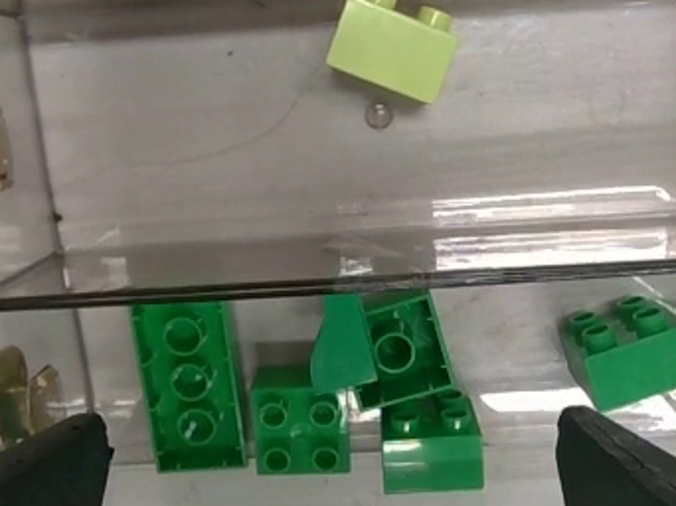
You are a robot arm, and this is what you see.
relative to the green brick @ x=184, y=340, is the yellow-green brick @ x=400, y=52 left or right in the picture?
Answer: right
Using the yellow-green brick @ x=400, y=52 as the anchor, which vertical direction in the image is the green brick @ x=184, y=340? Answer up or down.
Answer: down
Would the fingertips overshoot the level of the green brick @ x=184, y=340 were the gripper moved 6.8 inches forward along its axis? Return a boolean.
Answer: true
